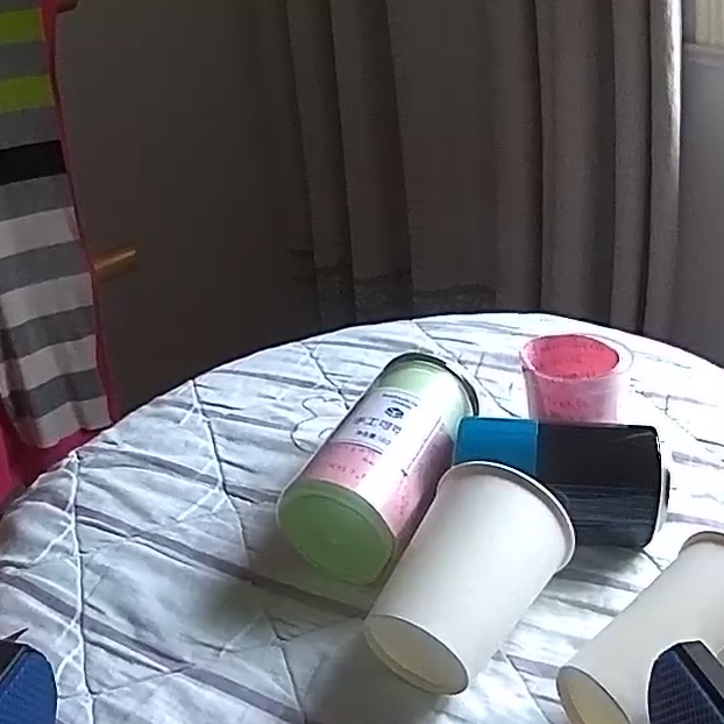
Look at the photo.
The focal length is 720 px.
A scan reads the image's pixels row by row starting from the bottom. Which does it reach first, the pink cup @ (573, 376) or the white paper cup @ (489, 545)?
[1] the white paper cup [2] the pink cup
1
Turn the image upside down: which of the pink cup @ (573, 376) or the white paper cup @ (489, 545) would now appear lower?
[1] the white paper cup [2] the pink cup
2
